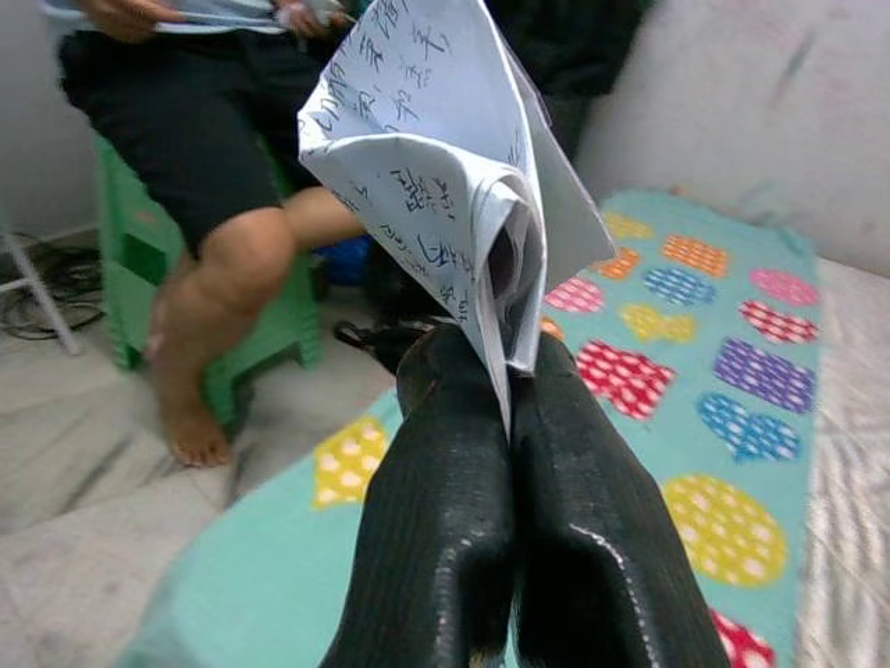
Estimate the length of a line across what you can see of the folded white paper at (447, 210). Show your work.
True size ≈ 3.7 cm
Edges: (390, 254), (551, 131)
Apparent size = √((551 − 390)² + (254 − 131)²) = 203 px
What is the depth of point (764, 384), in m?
0.785
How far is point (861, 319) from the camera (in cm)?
100.1
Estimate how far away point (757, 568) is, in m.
0.530
